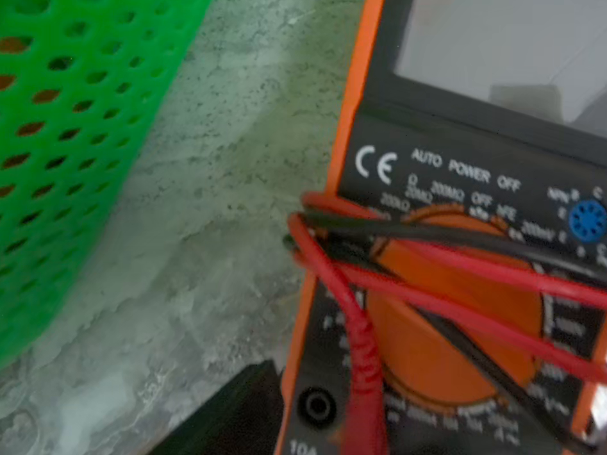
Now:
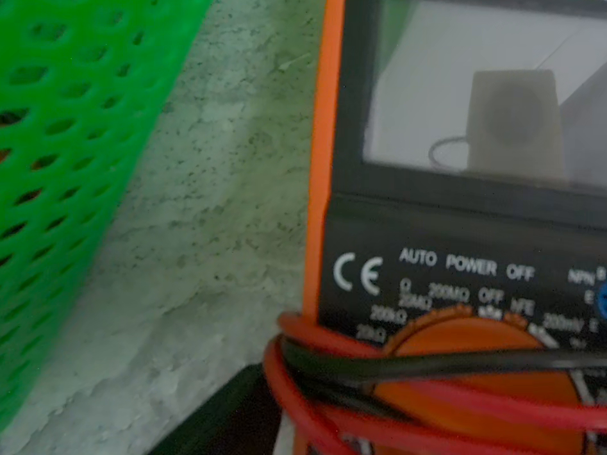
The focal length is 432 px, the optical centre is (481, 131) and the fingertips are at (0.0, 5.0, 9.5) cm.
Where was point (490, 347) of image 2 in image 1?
[476, 229]
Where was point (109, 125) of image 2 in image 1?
[146, 57]
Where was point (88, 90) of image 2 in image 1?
[133, 18]
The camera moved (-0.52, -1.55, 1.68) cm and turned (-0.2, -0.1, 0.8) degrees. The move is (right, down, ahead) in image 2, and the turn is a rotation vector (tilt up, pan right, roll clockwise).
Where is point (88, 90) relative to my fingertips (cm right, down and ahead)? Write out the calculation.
In image 1: (133, 18)
Lens distortion: small, but non-square pixels can throw off triangulation
Depth ≈ 9.1 cm
Right of the camera = (x - centre x) · depth / focal length = (88 - 481) · 9.1 / 432 = -8.3 cm
Down from the camera = (y - centre y) · depth / focal length = (90 - 131) · 9.1 / 432 = -0.9 cm
Offset = (right, down, depth) - fingertips = (-8.3, -0.9, 9.1) - (0.0, 5.0, 9.5) = (-8.3, -5.9, -0.4) cm
If I closed now, would that point be between the fingertips? no
